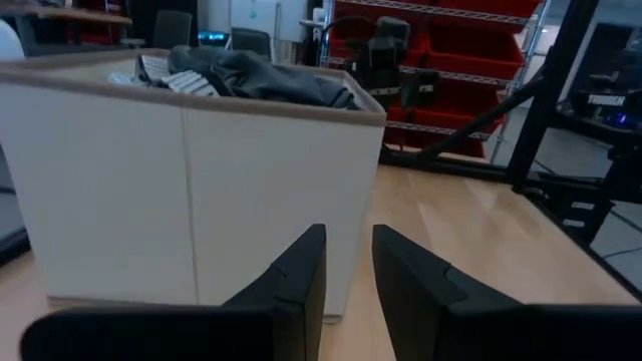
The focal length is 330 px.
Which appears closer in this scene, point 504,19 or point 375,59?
point 375,59

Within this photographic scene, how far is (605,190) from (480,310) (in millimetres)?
912

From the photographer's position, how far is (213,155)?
0.212 m

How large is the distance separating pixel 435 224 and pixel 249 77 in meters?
0.372

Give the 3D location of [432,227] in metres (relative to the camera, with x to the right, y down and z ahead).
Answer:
(0.171, 0.068, 0.508)

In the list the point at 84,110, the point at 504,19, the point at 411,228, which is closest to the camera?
the point at 84,110

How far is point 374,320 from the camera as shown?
32.1cm

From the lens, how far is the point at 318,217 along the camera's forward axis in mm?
230

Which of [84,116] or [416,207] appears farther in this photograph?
[416,207]

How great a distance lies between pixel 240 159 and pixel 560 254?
0.508 meters

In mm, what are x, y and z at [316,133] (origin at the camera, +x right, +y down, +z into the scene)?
(-4, -32, 205)

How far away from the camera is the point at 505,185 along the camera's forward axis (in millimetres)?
735

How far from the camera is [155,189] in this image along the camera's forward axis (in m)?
0.228

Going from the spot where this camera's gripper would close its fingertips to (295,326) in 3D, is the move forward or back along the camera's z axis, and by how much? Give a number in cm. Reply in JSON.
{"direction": "back", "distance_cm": 6.0}

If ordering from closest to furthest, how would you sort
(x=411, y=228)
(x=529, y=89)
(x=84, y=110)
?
(x=84, y=110) < (x=411, y=228) < (x=529, y=89)

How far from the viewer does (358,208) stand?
0.751 ft

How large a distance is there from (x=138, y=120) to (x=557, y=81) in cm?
75.1

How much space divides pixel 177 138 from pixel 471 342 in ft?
0.677

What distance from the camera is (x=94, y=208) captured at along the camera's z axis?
0.798 ft

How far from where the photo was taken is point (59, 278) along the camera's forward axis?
280mm

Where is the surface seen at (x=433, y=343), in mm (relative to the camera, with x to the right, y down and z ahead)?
(22, 32, 64)

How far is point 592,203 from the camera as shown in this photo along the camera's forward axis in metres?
0.733

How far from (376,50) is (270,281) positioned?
564mm

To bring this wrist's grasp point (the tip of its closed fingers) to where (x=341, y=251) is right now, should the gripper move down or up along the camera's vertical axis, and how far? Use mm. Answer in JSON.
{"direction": "down", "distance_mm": 31}

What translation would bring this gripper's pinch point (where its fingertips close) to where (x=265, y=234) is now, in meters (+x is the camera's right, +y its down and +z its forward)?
(-0.052, 0.017, 0.126)

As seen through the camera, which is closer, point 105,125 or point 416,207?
point 105,125

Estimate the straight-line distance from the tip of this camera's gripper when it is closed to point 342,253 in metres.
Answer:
0.137
